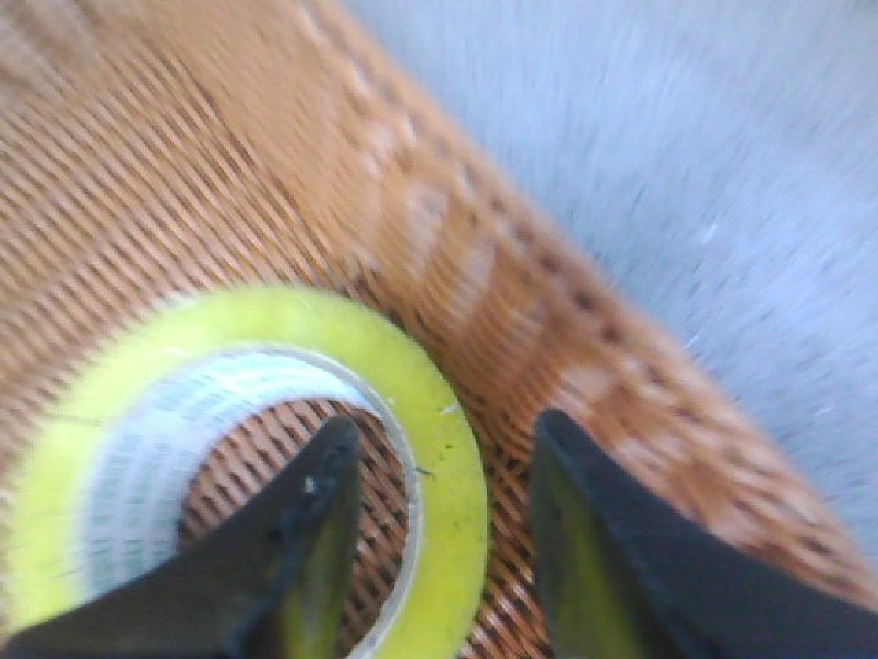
How big is the sideways gap from the hand to the yellow woven basket at x=196, y=144, and which way in inches? Answer in JSON. Positive means right.
Answer:
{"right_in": -3.2}
What's the along-axis gap between the gripper tips and the wide yellow tape roll at x=111, y=463 in inches? Answer in JSON.
Answer:
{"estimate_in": 1.6}
From the fingertips, how far forward (along the gripper axis) is the yellow woven basket at x=196, y=144 in inches? Answer in JSON.
Answer:
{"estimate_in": 5.7}
Along the gripper frame's vertical axis, how far is the yellow woven basket at x=196, y=144 from where the gripper points in inches? Answer in JSON. Use signs: + is down.
Answer:
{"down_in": -1.6}
Is the wide yellow tape roll at x=111, y=463 to your left, gripper-wise? Answer in JSON.
Answer:
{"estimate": true}
